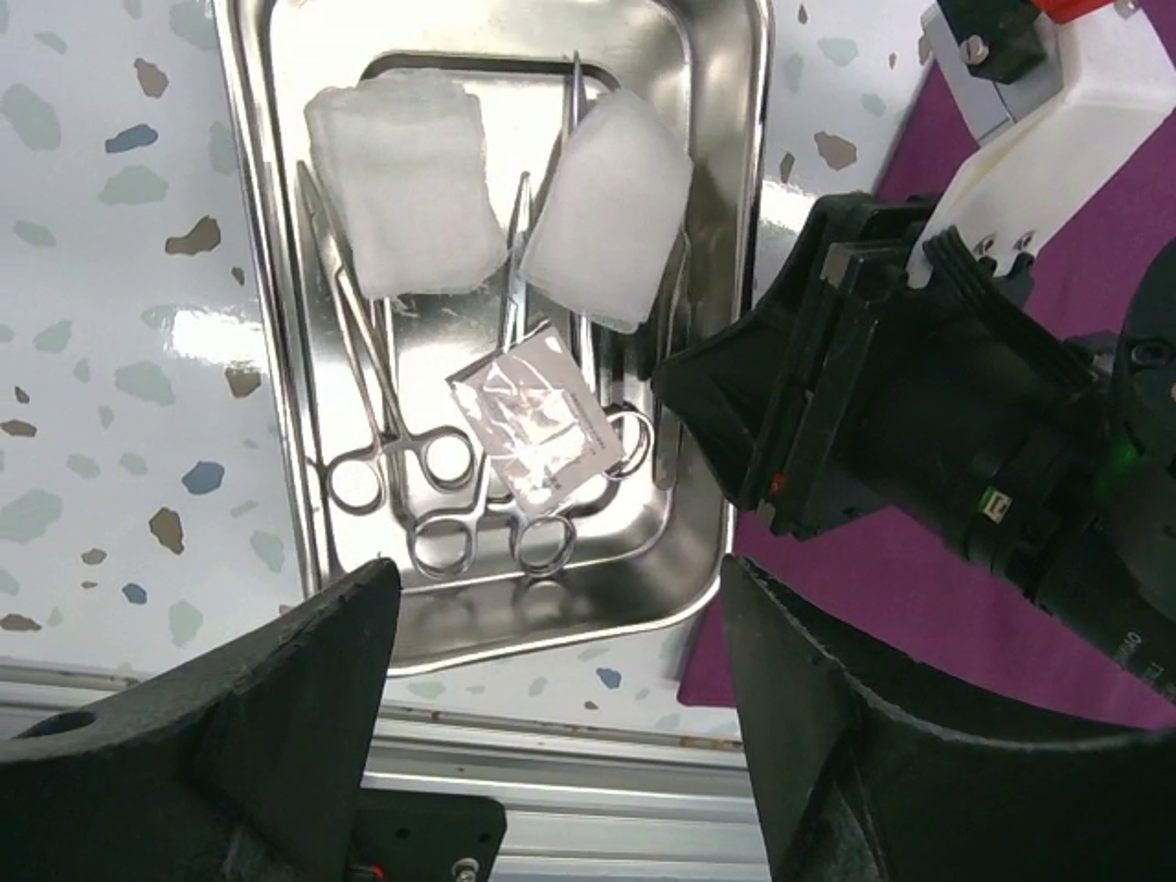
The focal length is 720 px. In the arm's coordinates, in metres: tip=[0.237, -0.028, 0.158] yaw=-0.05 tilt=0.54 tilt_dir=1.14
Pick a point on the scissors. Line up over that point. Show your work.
Scissors: at (390, 441)
Where the gripper would land: (495, 388)
Offset right in the picture ≈ -0.042 m
Offset up in the picture ≈ -0.021 m
Picture right, in the arm's axes = (cos(yaw), sin(yaw)) = (cos(-0.05), sin(-0.05)) = (0.999, -0.050)
Picture up, in the arm's axes = (-sin(yaw), cos(yaw)) = (0.050, 0.999)
Move = offset right · picture right + offset up · picture up = -0.042 · (0.999, -0.050) + (-0.021) · (0.050, 0.999) = (-0.043, -0.019) m
Target = tip + move = (0.237, -0.028) + (-0.043, -0.019) = (0.194, -0.047) m
Distance to move = √((-0.043)² + (-0.019)²) = 0.047 m
Lined up to begin with (within 0.02 m)? 0.047 ≥ 0.02, so no
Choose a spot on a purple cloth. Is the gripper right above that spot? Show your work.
Purple cloth: at (879, 574)
Where the gripper would land: (495, 388)
Offset right in the picture ≈ 0.189 m
Offset up in the picture ≈ -0.109 m
Picture right, in the arm's axes = (cos(yaw), sin(yaw)) = (cos(-0.05), sin(-0.05)) = (0.999, -0.050)
Picture up, in the arm's axes = (-sin(yaw), cos(yaw)) = (0.050, 0.999)
Move = offset right · picture right + offset up · picture up = 0.189 · (0.999, -0.050) + (-0.109) · (0.050, 0.999) = (0.183, -0.118) m
Target = tip + move = (0.237, -0.028) + (0.183, -0.118) = (0.420, -0.146) m
Distance to move = √(0.183² + (-0.118)²) = 0.218 m
Lined up (within 0.02 m)? 0.218 ≥ 0.02, so no
